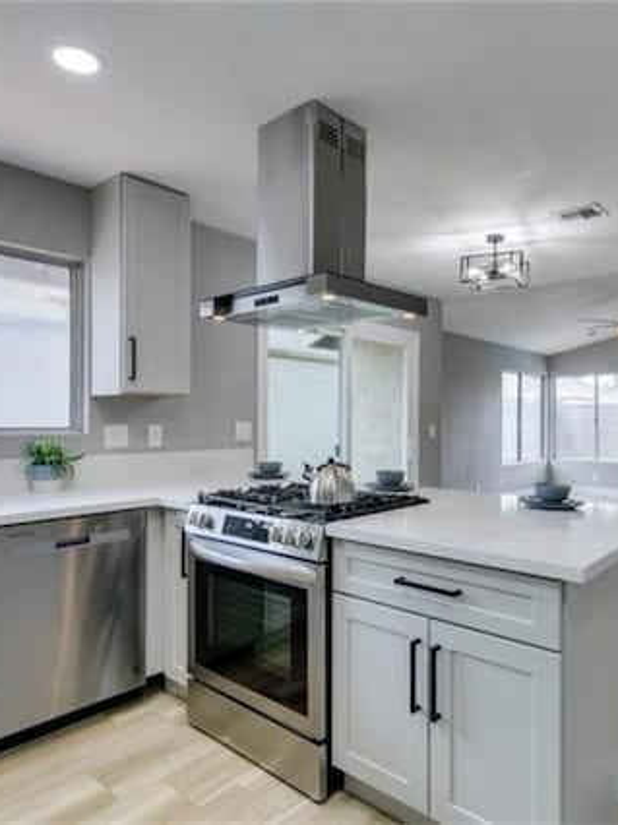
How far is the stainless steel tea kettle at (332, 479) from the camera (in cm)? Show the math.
Edges: (308, 489), (356, 489)
True span ~ 19.1 cm
Span in pixels = 356 - 308 = 48 px
Focal length ~ 570 px
Distance = focal length * true span / span in pixels = 570 * 19.1 / 48 = 226.8 cm
